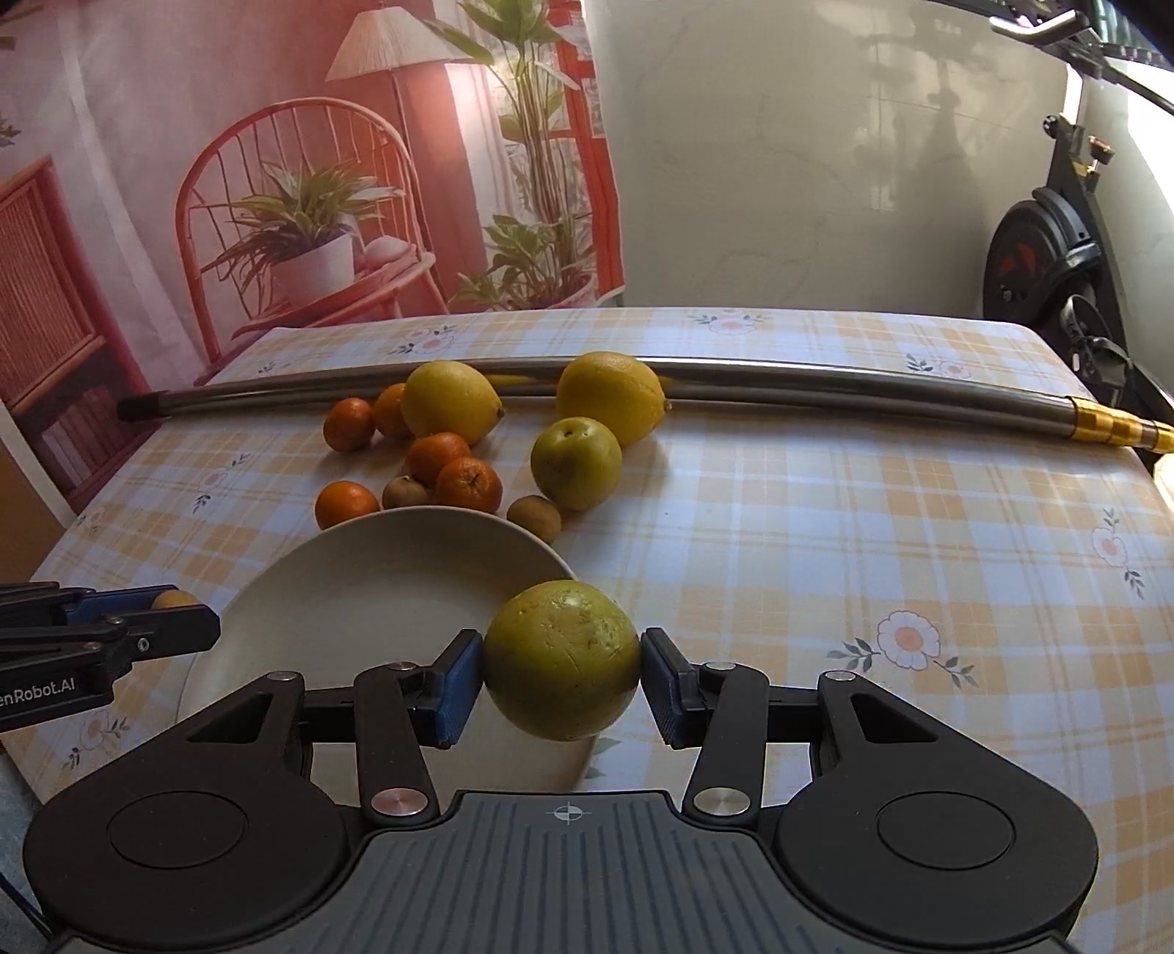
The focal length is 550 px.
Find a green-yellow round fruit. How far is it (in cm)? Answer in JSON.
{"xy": [561, 656], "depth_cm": 12.5}
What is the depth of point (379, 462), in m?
0.354
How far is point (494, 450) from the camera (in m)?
0.343
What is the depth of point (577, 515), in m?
0.288
